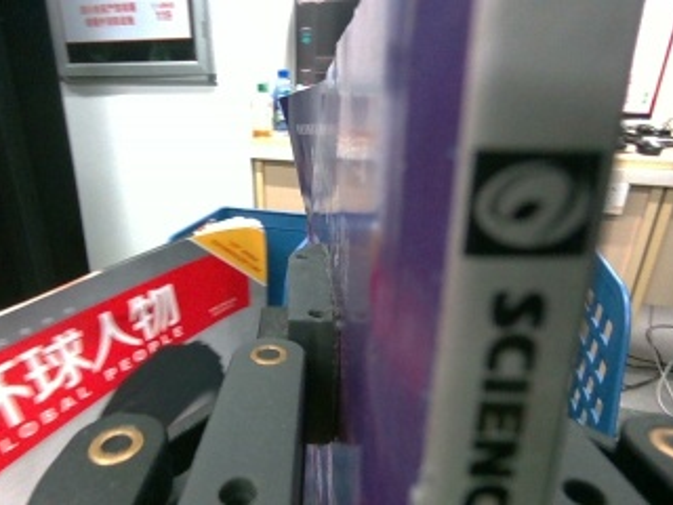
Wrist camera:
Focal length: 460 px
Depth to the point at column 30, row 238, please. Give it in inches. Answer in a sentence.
Relative to the camera, the point at column 30, row 238 sits at a depth of 57.4 inches.
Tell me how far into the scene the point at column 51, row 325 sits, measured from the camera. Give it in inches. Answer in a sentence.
The camera sees the point at column 51, row 325 at a depth of 8.4 inches.
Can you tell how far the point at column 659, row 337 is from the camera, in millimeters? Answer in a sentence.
Along the camera's viewing axis, the point at column 659, row 337 is 1752 millimeters out.
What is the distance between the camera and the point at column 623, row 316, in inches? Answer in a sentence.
The camera sees the point at column 623, row 316 at a depth of 8.7 inches.
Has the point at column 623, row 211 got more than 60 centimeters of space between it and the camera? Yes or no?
yes
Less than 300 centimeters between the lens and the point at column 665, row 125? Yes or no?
yes
